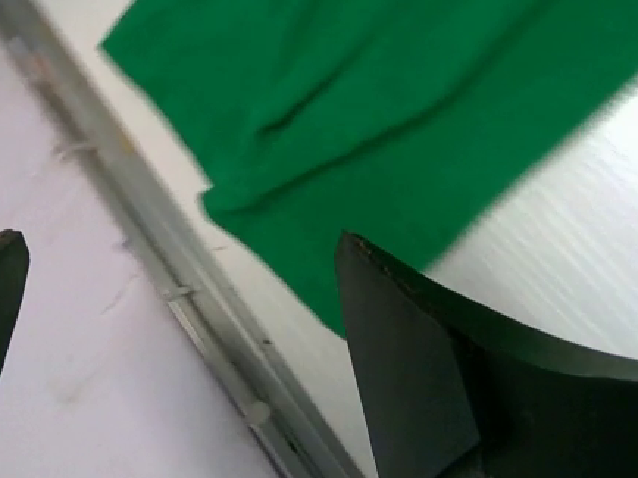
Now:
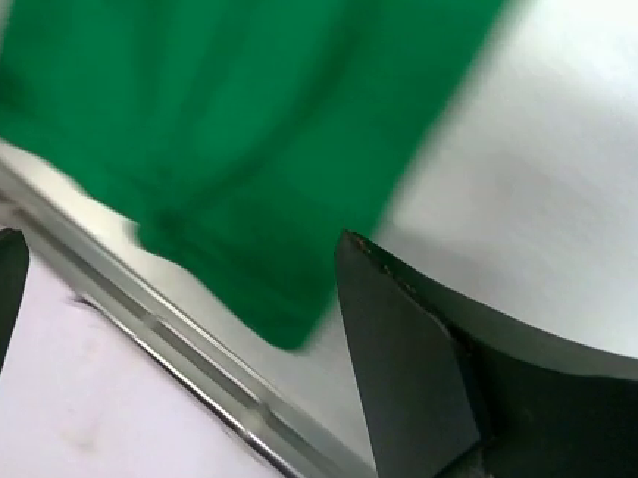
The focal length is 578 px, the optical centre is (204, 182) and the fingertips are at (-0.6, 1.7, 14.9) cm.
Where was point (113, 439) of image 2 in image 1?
[103, 398]
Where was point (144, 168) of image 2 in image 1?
[249, 134]
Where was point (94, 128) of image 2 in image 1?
[213, 82]
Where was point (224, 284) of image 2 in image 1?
[286, 257]
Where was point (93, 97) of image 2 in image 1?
[223, 53]
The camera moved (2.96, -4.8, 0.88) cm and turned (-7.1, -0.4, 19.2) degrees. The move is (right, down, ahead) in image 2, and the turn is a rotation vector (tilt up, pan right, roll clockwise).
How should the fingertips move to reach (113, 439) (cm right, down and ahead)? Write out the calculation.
Match in image 1: (103, 398)
Lens distortion: small
With the camera's turn undone = (103, 398) rotated by (7.1, 0.4, -19.2) degrees = (173, 340)
Parallax in y = 340 - 439 = -99 px
Pixels from centre = 340 - 182 = 158 px
Depth = (focal length * move down - pixels from centre * move ahead) / parallax = (578 * (-4.8) - 158 * 0.88) / (-99) = (-2774.4 - 139.04) / (-99) = -2913.44 / (-99) = 29.4 cm
Right of the camera = (x - centre x) * depth / focal length = (113 - 204) * 29.4 / 578 = -4.6 cm
Down from the camera = (y - centre y) * depth / focal length = (439 - 182) * 29.4 / 578 = 13.1 cm
Offset = (right, down, depth) - fingertips = (-4.6, 13.1, 29.4) - (-0.6, 1.7, 14.9) = (-4.0, 11.4, 14.5) cm
Would the fingertips close on that exact spot? no
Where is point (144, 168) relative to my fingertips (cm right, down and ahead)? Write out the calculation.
Match in image 1: (249, 134)
Lens distortion: small
With the camera's turn undone = (249, 134) rotated by (7.1, 0.4, -19.2) degrees = (223, 49)
Parallax in y = 49 - 168 = -119 px
Pixels from centre = 49 - 182 = -133 px
Depth = (focal length * move down - pixels from centre * move ahead) / parallax = (578 * (-4.8) - (-133) * 0.88) / (-119) = (-2774.4 - (-117.04)) / (-119) = -2657.36 / (-119) = 22.3 cm
Right of the camera = (x - centre x) * depth / focal length = (144 - 204) * 22.3 / 578 = -2.3 cm
Down from the camera = (y - centre y) * depth / focal length = (168 - 182) * 22.3 / 578 = -0.5 cm
Offset = (right, down, depth) - fingertips = (-2.3, -0.5, 22.3) - (-0.6, 1.7, 14.9) = (-1.7, -2.2, 7.4) cm
Would the fingertips close on that exact spot? no
